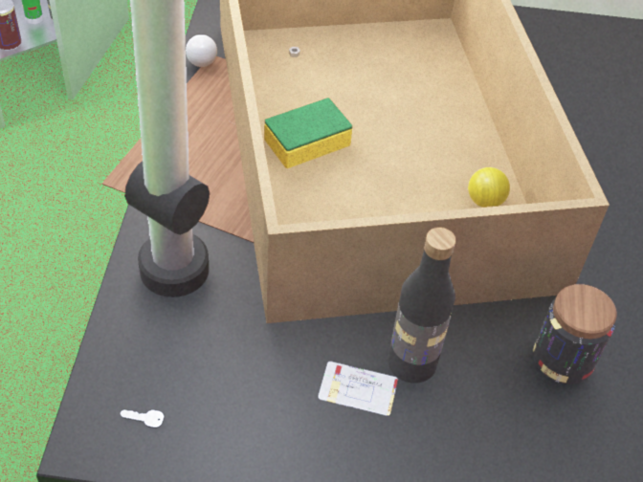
Operator: How far is the spot at x=504, y=282 to the key located at x=145, y=418? Round it.
Robot: 0.5 meters
Operator: the ball located at x=201, y=51 vs the key located at x=145, y=418, which is further away
Robot: The ball
Operator: Of the bottle located at x=424, y=312 and the spot at x=622, y=230, which sits deeper in the scene?
Robot: The spot at x=622, y=230
Operator: how far apart the ball located at x=201, y=51 and the spot at x=388, y=49
Round it.
Robot: 0.3 meters
